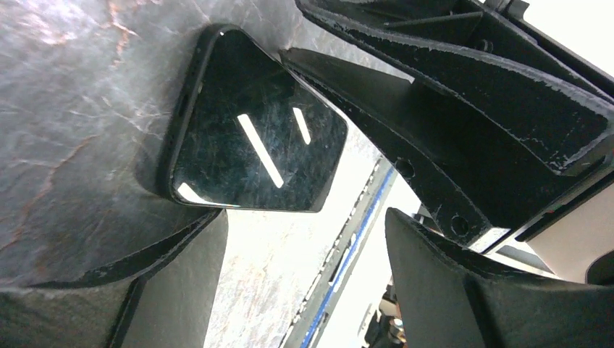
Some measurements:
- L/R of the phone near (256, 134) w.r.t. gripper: Left
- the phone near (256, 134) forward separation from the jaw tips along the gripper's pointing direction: 2.8 cm
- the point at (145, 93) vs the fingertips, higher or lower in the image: Higher
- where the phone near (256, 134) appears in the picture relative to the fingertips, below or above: Above
